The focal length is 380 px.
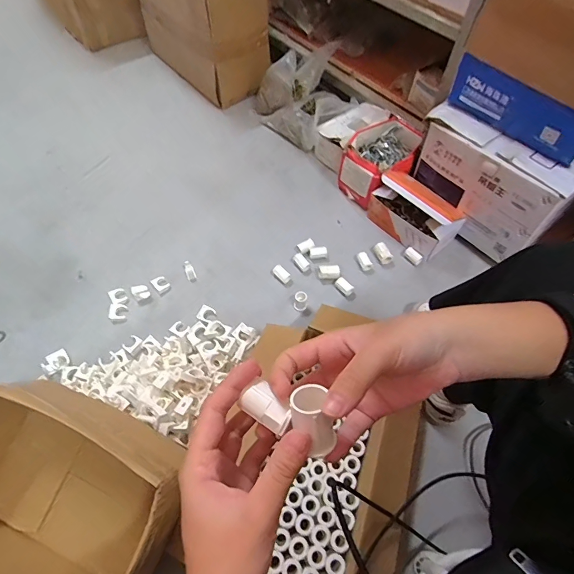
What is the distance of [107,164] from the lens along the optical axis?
100.6 cm

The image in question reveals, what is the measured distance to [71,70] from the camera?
123.2 centimetres

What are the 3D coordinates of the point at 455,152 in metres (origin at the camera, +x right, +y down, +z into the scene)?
(0.337, -0.270, 0.765)

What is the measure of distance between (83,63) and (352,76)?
0.885 metres

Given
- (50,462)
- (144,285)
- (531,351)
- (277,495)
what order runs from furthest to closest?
1. (144,285)
2. (50,462)
3. (531,351)
4. (277,495)

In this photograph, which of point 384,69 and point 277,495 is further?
point 384,69

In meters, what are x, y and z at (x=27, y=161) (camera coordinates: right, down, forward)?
(-0.696, -0.336, 1.027)

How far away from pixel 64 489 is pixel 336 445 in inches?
24.14

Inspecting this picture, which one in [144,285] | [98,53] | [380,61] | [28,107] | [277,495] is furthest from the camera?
[98,53]

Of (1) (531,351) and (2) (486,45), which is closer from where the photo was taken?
(1) (531,351)

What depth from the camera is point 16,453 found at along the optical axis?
0.614 m

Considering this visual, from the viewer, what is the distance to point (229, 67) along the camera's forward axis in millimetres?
1066

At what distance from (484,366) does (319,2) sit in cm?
118.9

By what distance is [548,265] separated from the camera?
1.251 feet

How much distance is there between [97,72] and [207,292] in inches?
35.49

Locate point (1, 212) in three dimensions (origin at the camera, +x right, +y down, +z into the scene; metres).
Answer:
(-0.706, -0.183, 0.946)

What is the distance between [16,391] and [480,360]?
1.850ft

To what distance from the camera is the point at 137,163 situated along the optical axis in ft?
3.303

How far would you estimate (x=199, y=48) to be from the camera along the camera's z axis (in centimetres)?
103.7

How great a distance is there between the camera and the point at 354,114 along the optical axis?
100.3cm

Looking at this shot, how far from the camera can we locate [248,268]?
869 millimetres

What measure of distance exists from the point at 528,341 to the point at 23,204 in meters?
1.107

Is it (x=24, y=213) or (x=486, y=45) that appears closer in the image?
(x=486, y=45)
